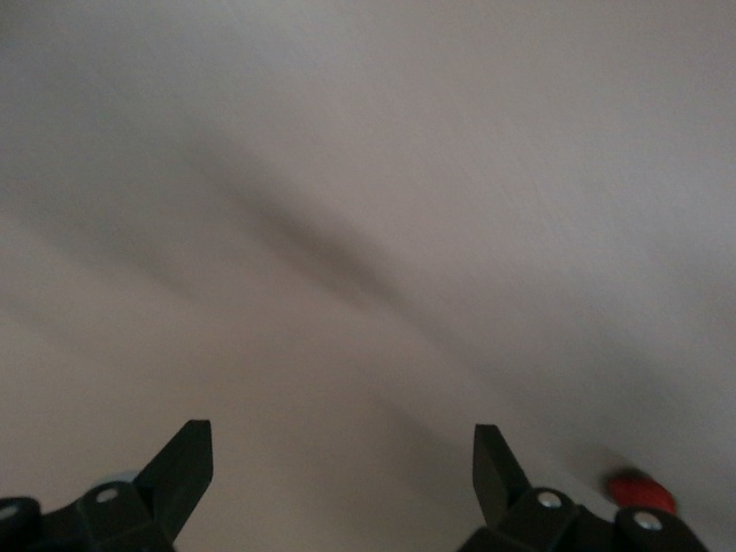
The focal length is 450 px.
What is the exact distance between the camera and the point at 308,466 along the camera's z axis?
29.6 centimetres

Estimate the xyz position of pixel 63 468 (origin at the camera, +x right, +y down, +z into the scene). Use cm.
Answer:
(-21.4, 13.1, 30.7)

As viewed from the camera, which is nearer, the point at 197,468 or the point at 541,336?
the point at 197,468

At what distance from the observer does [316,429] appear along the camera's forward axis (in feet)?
0.943

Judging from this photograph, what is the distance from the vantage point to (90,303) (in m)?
0.273

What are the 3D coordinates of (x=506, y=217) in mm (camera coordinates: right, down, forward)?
(74, -35, 245)

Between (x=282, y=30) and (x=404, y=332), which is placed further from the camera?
(x=404, y=332)

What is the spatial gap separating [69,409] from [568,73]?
1.193ft

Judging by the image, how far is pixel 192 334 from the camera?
274 mm

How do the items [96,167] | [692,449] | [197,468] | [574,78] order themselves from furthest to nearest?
[692,449] → [96,167] → [574,78] → [197,468]

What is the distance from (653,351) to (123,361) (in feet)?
1.067

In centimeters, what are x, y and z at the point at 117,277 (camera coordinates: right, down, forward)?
(-15.3, -0.2, 26.7)

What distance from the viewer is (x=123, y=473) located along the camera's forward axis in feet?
0.998

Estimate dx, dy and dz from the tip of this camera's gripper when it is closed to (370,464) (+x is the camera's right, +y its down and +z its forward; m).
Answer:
(0.010, 0.058, 0.128)

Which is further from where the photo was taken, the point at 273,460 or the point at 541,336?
the point at 273,460

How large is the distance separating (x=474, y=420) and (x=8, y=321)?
0.301 metres

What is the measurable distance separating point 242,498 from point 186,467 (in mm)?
203

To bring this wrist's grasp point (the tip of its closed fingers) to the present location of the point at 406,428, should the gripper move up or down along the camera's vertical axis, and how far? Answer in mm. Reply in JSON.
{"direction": "down", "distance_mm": 32}

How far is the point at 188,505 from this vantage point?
0.131 meters

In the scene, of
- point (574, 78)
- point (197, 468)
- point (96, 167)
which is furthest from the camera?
point (96, 167)

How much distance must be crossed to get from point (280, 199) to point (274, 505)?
0.685 feet

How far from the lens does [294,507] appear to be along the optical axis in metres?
0.305

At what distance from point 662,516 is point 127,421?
0.304 meters

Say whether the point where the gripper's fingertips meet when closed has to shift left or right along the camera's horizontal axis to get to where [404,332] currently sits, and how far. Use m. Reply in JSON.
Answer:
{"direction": "right", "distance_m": 0.030}

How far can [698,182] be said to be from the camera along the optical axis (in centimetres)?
23.3

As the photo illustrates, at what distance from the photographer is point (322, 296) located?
0.263 meters

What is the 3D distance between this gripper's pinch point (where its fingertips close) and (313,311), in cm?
11.4
